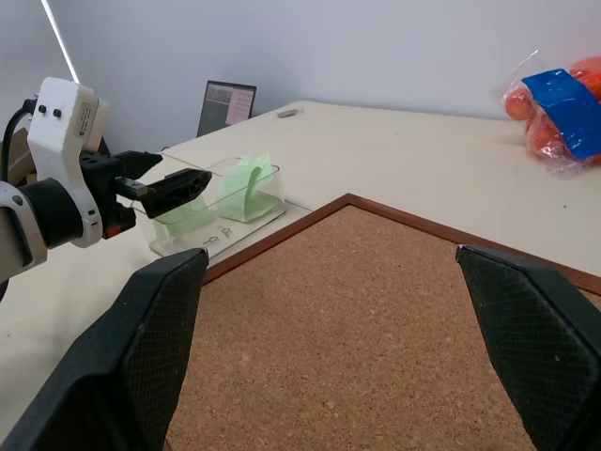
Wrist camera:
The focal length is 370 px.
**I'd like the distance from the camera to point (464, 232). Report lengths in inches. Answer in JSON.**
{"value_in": 12.5}

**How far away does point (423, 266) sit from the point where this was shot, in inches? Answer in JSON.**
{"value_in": 11.5}

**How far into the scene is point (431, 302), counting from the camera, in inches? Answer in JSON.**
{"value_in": 10.2}

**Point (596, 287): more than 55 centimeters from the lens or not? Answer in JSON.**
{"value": false}

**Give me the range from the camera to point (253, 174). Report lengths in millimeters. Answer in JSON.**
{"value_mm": 426}

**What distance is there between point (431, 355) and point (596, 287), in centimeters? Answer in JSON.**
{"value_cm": 12.5}

